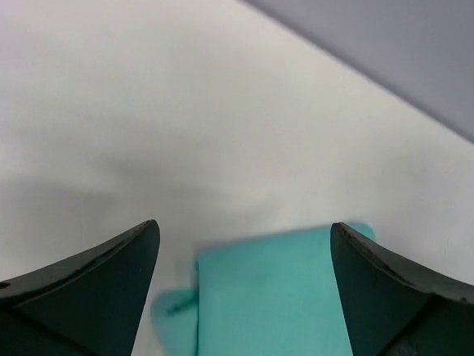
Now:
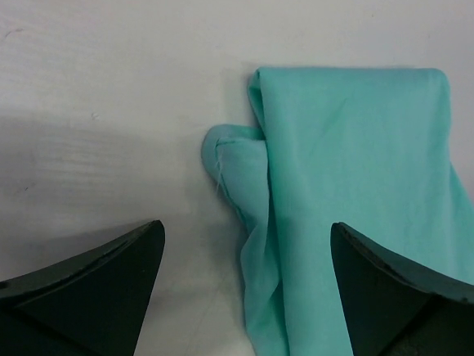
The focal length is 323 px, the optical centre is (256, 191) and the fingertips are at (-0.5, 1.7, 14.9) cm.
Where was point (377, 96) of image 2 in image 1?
[305, 251]
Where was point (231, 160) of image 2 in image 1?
[169, 321]
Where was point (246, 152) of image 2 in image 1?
[180, 315]
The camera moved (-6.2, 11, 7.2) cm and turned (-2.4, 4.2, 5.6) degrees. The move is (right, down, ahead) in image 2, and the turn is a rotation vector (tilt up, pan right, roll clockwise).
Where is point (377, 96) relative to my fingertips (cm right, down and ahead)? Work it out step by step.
Same point in image 1: (305, 251)
Lens distortion: small
Corrected for the turn = (305, 251) rotated by (2.4, -4.2, -5.6) degrees = (286, 233)
Parallax in y = 233 - 96 = 137 px
Pixels from centre = 233 - 191 = 42 px
Depth = (focal length * move down - pixels from centre * move ahead) / parallax = (323 * 11 - 42 * 7.2) / 137 = (3553 - 302.4) / 137 = 3250.6 / 137 = 23.7 cm
Right of the camera = (x - centre x) * depth / focal length = (377 - 256) * 23.7 / 323 = 8.9 cm
Down from the camera = (y - centre y) * depth / focal length = (96 - 191) * 23.7 / 323 = -7.0 cm
Offset = (right, down, depth) - fingertips = (8.9, -7.0, 23.7) - (-0.5, 1.7, 14.9) = (9.4, -8.7, 8.8) cm
Between the fingers? no
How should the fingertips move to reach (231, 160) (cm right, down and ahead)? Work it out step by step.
Same point in image 1: (169, 321)
Lens distortion: small
Corrected for the turn = (169, 321) rotated by (2.4, -4.2, -5.6) degrees = (157, 317)
Parallax in y = 317 - 160 = 157 px
Pixels from centre = 317 - 191 = 126 px
Depth = (focal length * move down - pixels from centre * move ahead) / parallax = (323 * 11 - 126 * 7.2) / 157 = (3553 - 907.2) / 157 = 2645.8 / 157 = 16.9 cm
Right of the camera = (x - centre x) * depth / focal length = (231 - 256) * 16.9 / 323 = -1.3 cm
Down from the camera = (y - centre y) * depth / focal length = (160 - 191) * 16.9 / 323 = -1.6 cm
Offset = (right, down, depth) - fingertips = (-1.3, -1.6, 16.9) - (-0.5, 1.7, 14.9) = (-0.8, -3.3, 2.0) cm
Between the fingers? no
